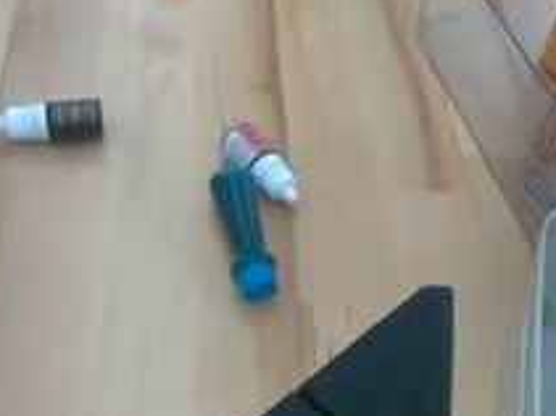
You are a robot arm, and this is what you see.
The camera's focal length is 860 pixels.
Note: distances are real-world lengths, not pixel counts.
Query: how far away is pixel (380, 343) from pixel (127, 348)
Result: About 29.3 cm.
Query: Tell me the distance from the viewpoint to pixel (11, 177).
Result: About 42.2 cm.
Query: What's the 3D distance pixel (11, 177) to pixel (193, 196)?
Result: About 7.9 cm.
Query: Is pixel (343, 59) located more distant from the camera compared to pixel (475, 259)? True or false?
Result: True.
Query: Which has the lower depth value, pixel (77, 180) or pixel (380, 343)?
Result: Pixel (380, 343).
Query: Guess how far pixel (127, 348) is from the lens.
Result: About 36.8 cm.
Query: I want to know how far pixel (193, 196) is from the camera.
Result: About 42.1 cm.
Query: I need the actual distance from pixel (343, 59) to pixel (475, 259), not the on-screen one.
Result: About 15.1 cm.
